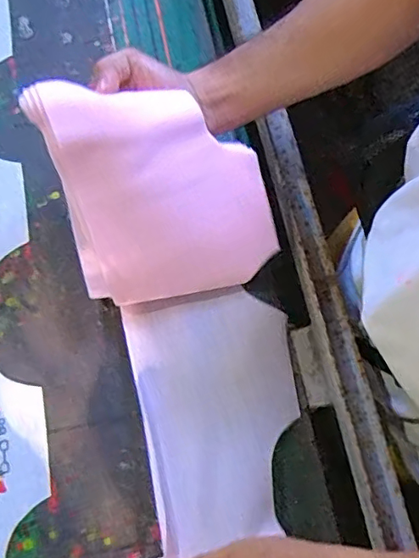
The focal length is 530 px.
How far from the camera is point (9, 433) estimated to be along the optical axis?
0.502 m

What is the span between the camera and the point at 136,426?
0.503m

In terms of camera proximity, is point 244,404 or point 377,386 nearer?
point 244,404

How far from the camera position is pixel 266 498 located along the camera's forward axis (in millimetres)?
459

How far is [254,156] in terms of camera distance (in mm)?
485

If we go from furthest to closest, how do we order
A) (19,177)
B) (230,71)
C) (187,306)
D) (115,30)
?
(115,30)
(19,177)
(187,306)
(230,71)

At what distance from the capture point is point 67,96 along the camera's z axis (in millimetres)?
415

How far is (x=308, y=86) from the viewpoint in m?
0.484

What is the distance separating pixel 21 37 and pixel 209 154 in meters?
0.349

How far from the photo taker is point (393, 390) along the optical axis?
550 millimetres

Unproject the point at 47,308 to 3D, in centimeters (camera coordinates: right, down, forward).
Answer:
(-16.6, 3.0, 54.4)

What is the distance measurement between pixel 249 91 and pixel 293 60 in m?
0.047

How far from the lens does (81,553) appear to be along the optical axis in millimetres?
469

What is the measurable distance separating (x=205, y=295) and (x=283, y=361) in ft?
0.334

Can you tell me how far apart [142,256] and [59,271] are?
0.388 ft

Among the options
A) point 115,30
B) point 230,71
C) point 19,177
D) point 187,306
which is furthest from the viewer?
point 115,30

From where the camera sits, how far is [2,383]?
1.687 ft

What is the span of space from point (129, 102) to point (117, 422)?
0.292 metres

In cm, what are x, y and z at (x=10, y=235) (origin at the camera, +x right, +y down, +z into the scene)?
(-21.2, -4.6, 56.3)

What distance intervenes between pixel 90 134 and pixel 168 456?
0.290 metres

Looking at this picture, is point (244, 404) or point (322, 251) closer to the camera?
point (244, 404)

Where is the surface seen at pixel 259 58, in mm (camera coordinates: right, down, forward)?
(45, -199, 467)

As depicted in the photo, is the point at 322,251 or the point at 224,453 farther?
the point at 322,251
